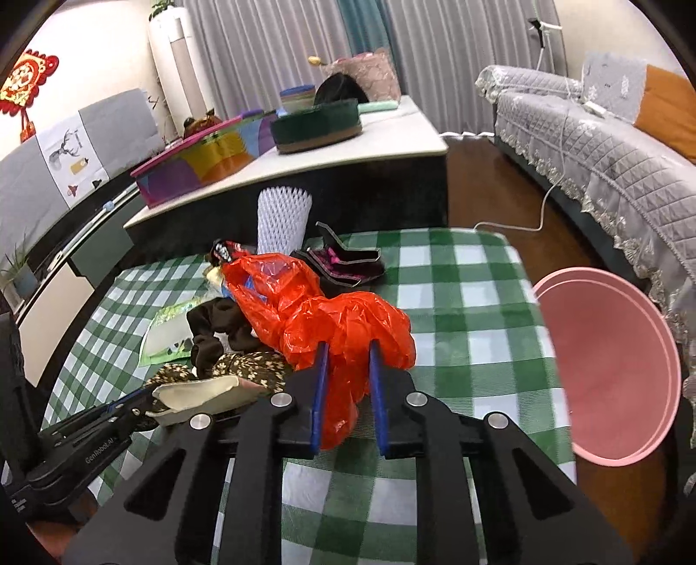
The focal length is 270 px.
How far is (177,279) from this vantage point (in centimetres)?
35.9

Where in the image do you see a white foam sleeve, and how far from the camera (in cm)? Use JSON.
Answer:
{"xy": [283, 214], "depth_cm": 28.6}

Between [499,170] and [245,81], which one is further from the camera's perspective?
[245,81]

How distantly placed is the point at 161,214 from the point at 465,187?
3.661 feet

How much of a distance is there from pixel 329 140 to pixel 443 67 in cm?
191.3

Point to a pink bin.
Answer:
(608,373)

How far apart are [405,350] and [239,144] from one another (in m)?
0.395

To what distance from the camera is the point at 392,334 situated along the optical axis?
0.127 metres

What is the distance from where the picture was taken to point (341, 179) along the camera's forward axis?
0.283 metres

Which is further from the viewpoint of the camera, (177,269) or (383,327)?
(177,269)

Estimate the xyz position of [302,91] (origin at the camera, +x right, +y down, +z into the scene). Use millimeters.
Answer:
(-140, -594, 650)

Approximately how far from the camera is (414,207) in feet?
0.959

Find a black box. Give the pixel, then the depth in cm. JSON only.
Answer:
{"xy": [344, 260], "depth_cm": 24.2}

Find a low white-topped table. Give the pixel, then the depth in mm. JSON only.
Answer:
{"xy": [392, 138], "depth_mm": 306}

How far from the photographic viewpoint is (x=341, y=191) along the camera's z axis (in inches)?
11.54

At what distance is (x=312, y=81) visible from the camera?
5.389ft

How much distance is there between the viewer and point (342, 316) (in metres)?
0.129

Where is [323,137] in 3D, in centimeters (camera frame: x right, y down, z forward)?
(-3.3, -20.5, 32.8)

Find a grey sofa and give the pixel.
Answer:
(588, 147)

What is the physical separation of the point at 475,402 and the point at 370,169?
0.799 ft

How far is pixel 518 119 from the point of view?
2.833ft

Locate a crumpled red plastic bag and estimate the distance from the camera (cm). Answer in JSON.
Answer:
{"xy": [331, 312], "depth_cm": 13.0}

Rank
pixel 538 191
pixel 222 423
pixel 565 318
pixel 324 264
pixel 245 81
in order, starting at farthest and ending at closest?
1. pixel 245 81
2. pixel 538 191
3. pixel 565 318
4. pixel 324 264
5. pixel 222 423
